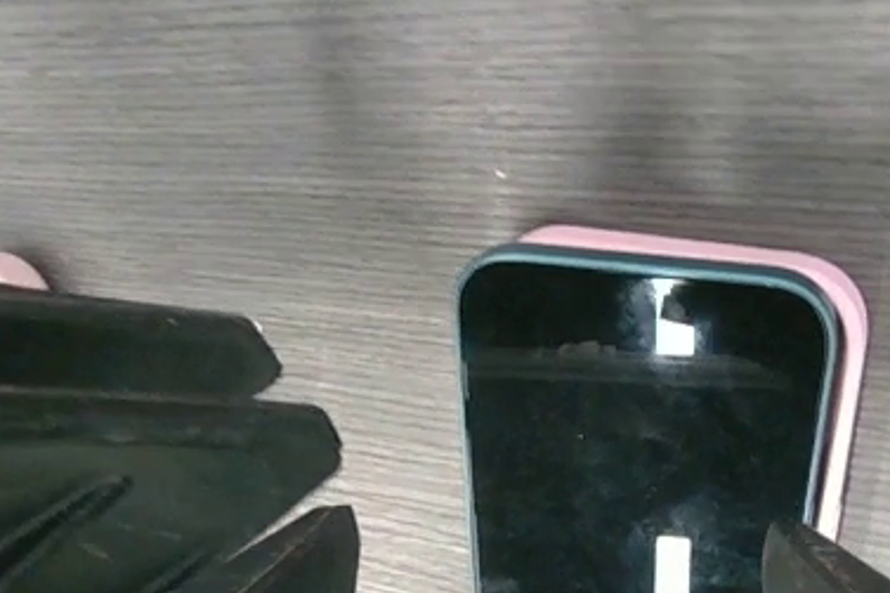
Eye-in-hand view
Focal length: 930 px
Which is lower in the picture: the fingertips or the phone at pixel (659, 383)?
the fingertips

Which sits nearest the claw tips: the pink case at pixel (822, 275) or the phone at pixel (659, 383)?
the phone

